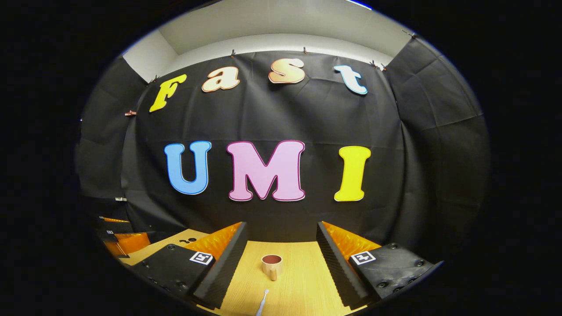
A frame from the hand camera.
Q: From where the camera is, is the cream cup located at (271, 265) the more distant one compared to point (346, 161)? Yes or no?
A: No
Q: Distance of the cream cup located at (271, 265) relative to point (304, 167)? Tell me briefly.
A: The distance separating point (304, 167) and the cream cup located at (271, 265) is roughly 48.5 centimeters.
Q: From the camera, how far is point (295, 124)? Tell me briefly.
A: Point (295, 124) lies at roughly 65.5 centimeters from the camera.
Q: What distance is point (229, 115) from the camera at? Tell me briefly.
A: The estimated depth of point (229, 115) from the camera is 64.5 centimeters.
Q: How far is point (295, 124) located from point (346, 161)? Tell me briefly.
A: distance from point (295, 124) to point (346, 161) is roughly 31.8 centimeters
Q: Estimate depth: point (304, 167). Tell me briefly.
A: The z-distance from the camera to point (304, 167) is 63.6 centimeters.
